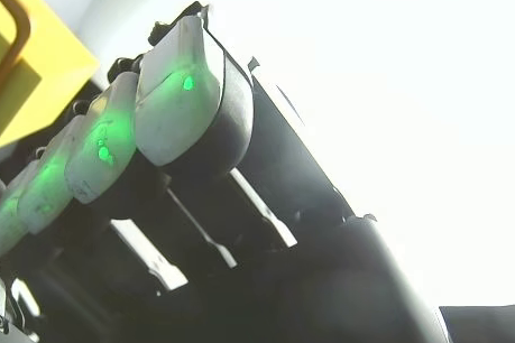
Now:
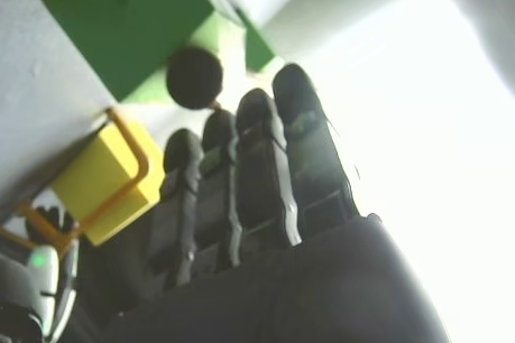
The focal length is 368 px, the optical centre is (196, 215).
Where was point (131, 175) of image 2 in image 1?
[10, 41]
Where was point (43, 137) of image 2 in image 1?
out of view
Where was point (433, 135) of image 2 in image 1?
out of view
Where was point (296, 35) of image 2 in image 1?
out of view
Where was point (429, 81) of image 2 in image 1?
out of view
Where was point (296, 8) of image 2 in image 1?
out of view
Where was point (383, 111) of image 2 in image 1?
out of view
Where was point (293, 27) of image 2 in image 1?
out of view
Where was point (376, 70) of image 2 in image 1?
out of view
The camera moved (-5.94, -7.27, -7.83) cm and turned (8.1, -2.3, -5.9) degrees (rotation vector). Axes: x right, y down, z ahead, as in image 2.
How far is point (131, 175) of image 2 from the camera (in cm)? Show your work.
Match in image 1: (10, 41)
Lens distortion: small
With the camera's turn undone = (10, 41) rotated by (-8.1, 2.3, 5.9) degrees = (53, 88)
Disparity in y = 88 − 175 = -87 px
Pixels from centre = 88 − 215 = -127 px
Depth = (focal length × move down − pixels from centre × move ahead) ÷ disparity = (368 × (-7.27) − (-127) × (-7.83)) ÷ (-87) = (-2675.36 − 994.41) ÷ (-87) = -3669.77 ÷ (-87) = 42.2 cm
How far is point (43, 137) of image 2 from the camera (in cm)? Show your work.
Match in image 1: out of view, so can't triangulate
Depth ≈ 33.6 cm
